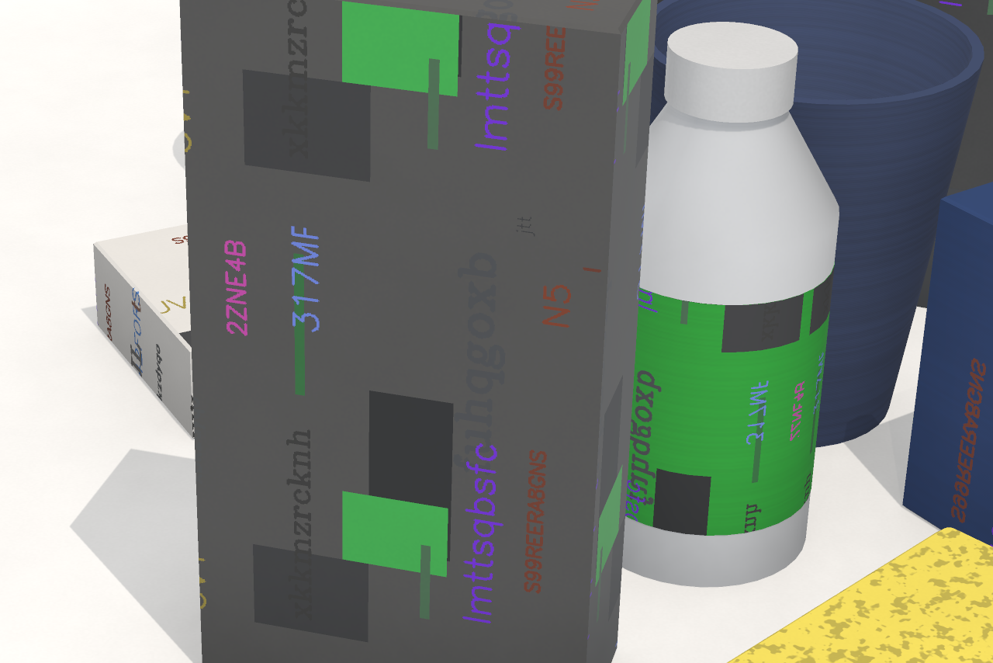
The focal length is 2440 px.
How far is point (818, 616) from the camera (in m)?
0.54
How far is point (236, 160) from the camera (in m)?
0.50
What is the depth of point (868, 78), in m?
0.68
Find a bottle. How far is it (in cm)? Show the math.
Location: (728, 316)
Endpoints: (718, 586), (753, 25)
Span in the image = √((753 - 718)² + (586 - 25)²) = 562 px
Real span ≈ 13.6 cm
Distance from the camera = focal length · real span / span in the image = 2440 · 13.6 / 562 = 59.0 cm
